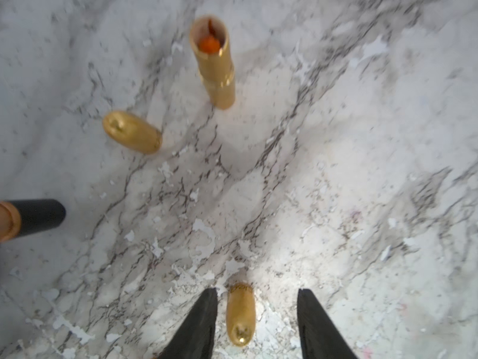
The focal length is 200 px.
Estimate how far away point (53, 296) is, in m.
0.13
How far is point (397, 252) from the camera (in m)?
0.15
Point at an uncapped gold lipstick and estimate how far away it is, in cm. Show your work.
Pixel: (215, 61)
Endpoints: (198, 66), (231, 57)
Size in pixels = √((231 - 198)² + (66 - 57)²) = 34 px
Actual size ≈ 1.6 cm
Depth = focal length · actual size / size in pixels = 200 · 1.6 / 34 = 9.4 cm
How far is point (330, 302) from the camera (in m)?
0.14
